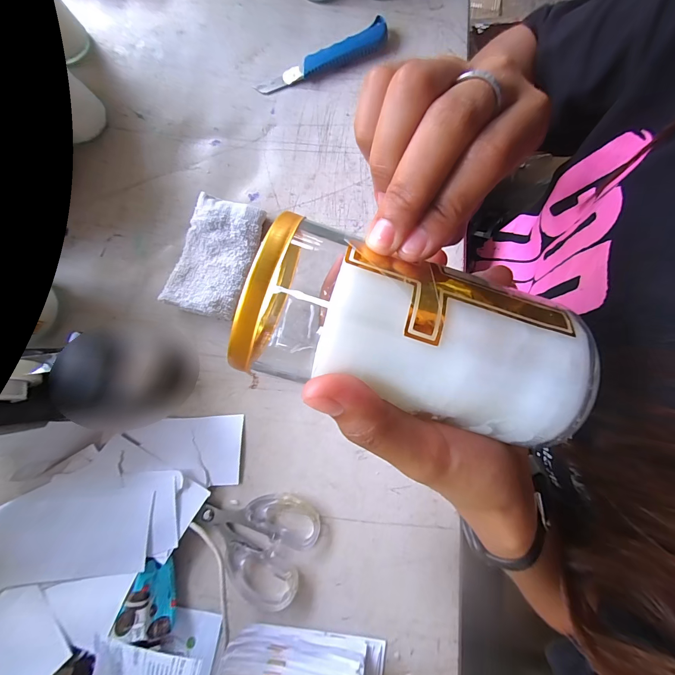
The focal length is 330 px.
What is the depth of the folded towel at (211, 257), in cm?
34.5
